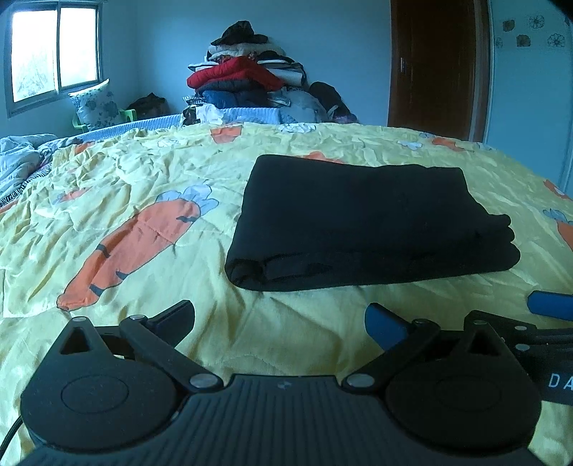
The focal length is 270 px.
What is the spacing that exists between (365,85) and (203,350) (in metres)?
2.580

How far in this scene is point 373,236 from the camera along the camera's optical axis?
0.619 feet

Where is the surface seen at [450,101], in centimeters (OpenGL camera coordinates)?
(157.3, 131.6, -189.6)

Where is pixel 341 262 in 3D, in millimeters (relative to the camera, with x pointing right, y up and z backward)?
(39, -14, -176)

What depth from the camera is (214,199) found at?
31.1 cm

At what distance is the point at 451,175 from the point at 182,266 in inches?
12.63

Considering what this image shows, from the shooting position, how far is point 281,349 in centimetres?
14.6

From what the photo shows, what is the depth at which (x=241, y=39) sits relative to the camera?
1.647 m

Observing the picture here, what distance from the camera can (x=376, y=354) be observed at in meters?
0.140

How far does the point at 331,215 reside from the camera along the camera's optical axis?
0.223m

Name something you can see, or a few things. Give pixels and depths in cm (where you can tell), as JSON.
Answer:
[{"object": "pants", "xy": [362, 222], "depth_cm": 21.7}, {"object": "yellow bedspread", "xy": [150, 186], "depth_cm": 34.9}, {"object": "brown door", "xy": [437, 65], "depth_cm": 174.3}, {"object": "window", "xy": [54, 54]}]

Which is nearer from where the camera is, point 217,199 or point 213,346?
point 213,346

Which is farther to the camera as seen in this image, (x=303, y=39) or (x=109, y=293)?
(x=303, y=39)

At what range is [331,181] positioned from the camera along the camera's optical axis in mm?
278

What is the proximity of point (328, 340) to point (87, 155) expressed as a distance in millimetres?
751

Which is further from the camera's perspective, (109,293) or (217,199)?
(217,199)

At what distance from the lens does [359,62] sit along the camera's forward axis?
1.966 metres

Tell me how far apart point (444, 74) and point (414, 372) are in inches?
108.27
